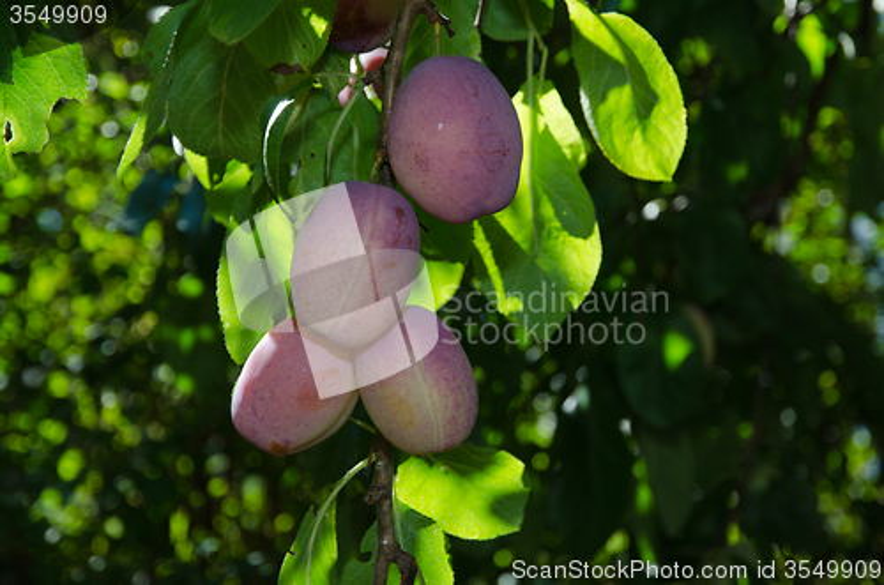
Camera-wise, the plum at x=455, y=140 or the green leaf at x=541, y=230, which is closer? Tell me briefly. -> The plum, I think.
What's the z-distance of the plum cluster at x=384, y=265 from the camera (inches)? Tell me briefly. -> Somewhere near 11.2 in.
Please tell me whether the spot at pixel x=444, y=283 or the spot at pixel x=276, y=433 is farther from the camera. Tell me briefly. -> That's the spot at pixel x=444, y=283.
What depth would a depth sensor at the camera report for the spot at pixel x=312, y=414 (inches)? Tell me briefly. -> About 12.0 in.
